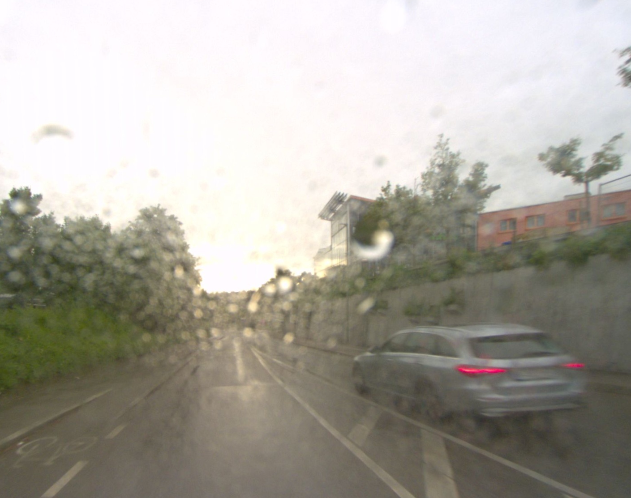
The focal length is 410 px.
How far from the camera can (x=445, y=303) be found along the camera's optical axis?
1681 cm

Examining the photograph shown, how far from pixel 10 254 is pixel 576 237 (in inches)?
872

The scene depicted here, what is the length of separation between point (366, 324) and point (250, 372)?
13.1m

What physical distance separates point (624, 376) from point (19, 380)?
1034 centimetres

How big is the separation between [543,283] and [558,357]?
28.6 ft

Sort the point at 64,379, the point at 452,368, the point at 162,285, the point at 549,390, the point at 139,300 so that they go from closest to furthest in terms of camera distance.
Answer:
the point at 549,390
the point at 452,368
the point at 64,379
the point at 139,300
the point at 162,285

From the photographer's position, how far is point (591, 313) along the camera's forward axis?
37.6 feet

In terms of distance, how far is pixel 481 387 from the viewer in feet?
17.3

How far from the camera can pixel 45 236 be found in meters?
18.9

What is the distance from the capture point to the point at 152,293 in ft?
99.1

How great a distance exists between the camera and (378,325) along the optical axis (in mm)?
23987

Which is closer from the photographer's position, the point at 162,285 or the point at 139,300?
the point at 139,300

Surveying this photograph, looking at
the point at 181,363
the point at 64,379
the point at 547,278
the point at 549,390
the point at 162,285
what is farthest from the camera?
the point at 162,285

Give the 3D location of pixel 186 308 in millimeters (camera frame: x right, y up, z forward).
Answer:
(-12201, -5331, 36281)

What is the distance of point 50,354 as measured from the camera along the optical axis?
9883 mm

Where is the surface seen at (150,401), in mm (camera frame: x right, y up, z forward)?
(-3916, -3550, 8660)

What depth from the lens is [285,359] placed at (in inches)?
722

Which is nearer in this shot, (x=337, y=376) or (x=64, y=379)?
(x=64, y=379)

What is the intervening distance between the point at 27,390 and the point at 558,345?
10079 mm

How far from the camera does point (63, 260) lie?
17836 mm

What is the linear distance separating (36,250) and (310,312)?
30.4 m

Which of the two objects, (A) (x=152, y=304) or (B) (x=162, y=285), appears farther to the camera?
(B) (x=162, y=285)

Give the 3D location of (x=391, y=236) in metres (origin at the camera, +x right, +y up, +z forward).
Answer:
(4.50, 0.58, 29.04)
